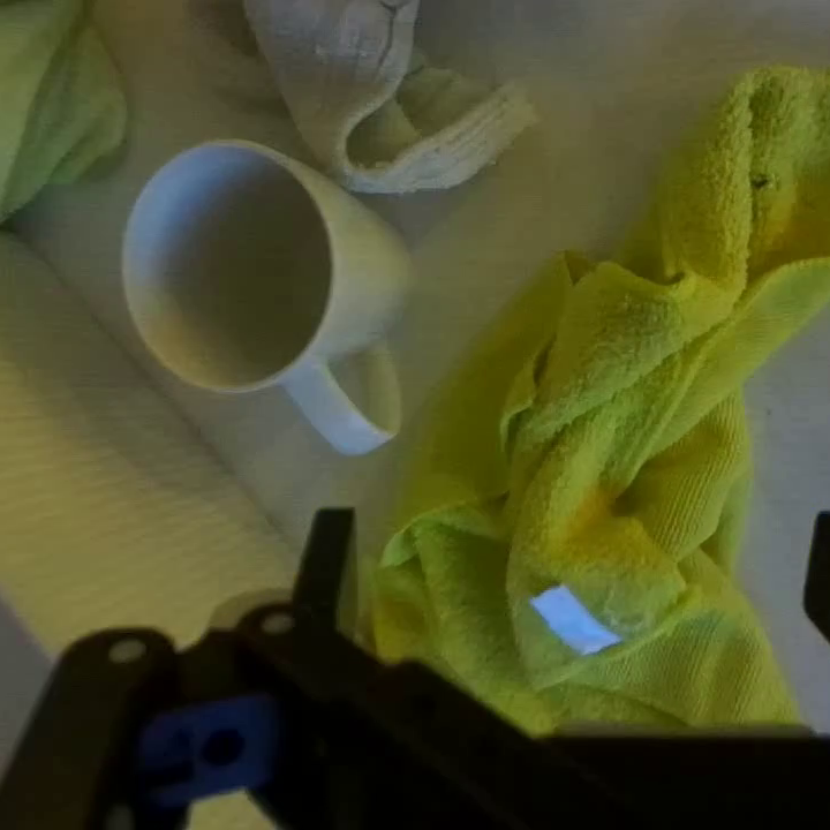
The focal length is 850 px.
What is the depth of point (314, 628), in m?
0.113
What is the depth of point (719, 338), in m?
0.288
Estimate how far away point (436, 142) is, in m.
0.304
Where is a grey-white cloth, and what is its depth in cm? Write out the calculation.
Pixel: (408, 125)
Edge pixels: (283, 96), (525, 96)
Size in the image = 525 - 283 = 242 px
True size ≈ 9.3 cm
Distance from the camera = focal length * true size / size in the image = 850 * 9.3 / 242 = 32.7 cm
